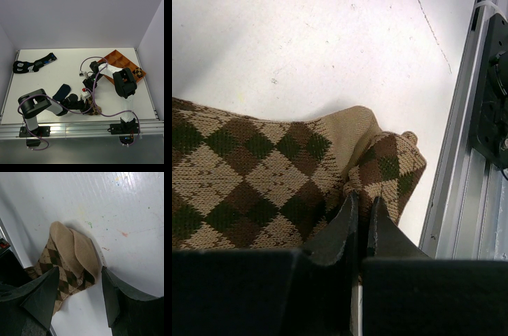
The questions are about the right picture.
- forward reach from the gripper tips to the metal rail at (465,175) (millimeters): 71
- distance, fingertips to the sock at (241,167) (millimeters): 67
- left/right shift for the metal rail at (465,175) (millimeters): right: 81
